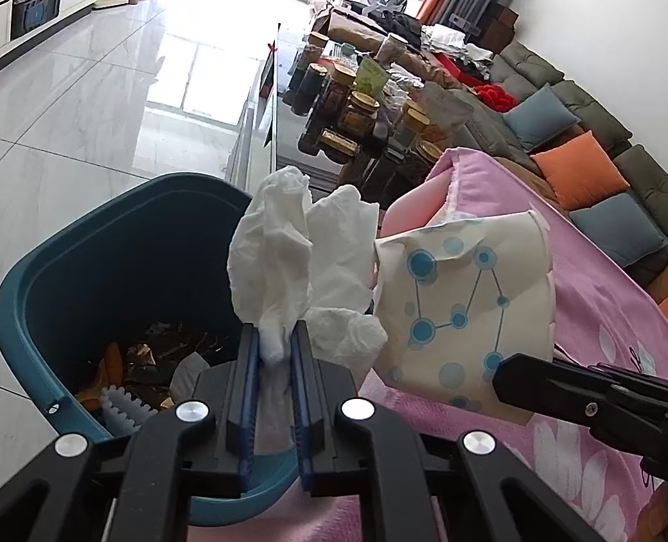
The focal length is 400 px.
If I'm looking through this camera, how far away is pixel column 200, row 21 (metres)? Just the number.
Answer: 2.4
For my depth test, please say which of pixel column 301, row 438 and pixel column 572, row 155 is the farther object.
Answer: pixel column 572, row 155
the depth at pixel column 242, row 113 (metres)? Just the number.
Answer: 1.8
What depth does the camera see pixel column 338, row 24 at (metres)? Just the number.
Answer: 2.0
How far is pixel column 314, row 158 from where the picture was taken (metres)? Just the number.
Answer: 1.0
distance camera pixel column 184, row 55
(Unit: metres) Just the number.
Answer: 1.9
